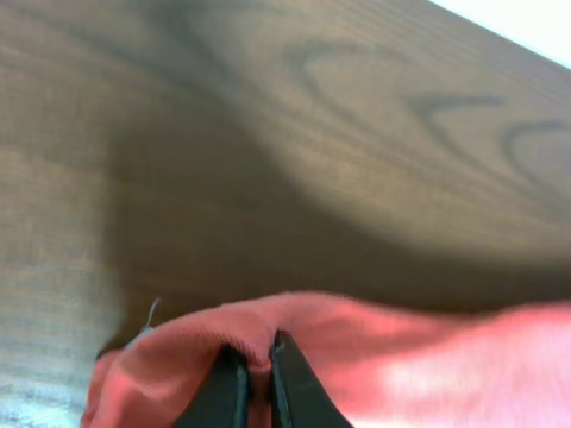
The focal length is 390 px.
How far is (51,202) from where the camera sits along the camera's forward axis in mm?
194

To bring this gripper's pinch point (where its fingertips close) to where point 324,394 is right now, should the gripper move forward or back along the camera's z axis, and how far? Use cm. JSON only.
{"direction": "back", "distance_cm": 3.2}

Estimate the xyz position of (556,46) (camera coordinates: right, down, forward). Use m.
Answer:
(0.250, -0.155, 0.374)

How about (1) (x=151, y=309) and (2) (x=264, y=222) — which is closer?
(1) (x=151, y=309)

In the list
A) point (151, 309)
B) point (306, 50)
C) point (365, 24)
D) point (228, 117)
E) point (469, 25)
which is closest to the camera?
point (151, 309)

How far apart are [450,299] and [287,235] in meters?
0.141

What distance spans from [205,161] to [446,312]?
0.682ft

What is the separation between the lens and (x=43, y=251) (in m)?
0.190

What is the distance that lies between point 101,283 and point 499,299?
29.5cm

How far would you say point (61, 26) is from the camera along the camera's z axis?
0.207 metres

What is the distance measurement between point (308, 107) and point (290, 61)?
3.4cm

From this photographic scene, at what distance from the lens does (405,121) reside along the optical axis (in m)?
0.301

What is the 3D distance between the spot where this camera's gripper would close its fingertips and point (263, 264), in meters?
0.144

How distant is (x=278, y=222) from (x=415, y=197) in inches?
4.49

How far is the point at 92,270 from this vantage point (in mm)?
198

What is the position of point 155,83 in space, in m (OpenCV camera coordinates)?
(-0.078, -0.078, 0.225)

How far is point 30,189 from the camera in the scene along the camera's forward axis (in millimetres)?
191

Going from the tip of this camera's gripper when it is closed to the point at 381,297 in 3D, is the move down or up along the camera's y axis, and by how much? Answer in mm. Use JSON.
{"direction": "down", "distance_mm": 24}

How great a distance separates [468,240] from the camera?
313mm

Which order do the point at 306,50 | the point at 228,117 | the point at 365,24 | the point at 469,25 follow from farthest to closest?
the point at 469,25, the point at 365,24, the point at 306,50, the point at 228,117

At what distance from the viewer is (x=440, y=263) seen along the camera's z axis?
298 millimetres

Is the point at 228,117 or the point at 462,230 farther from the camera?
the point at 462,230

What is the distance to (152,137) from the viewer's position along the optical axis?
0.724 feet

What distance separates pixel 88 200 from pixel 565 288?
39.0 cm

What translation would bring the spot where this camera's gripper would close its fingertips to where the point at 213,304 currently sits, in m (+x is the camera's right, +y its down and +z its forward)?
(-0.035, 0.019, 0.128)

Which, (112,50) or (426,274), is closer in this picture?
(112,50)

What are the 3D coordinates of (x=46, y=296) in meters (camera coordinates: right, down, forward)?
(-0.122, 0.042, 0.188)
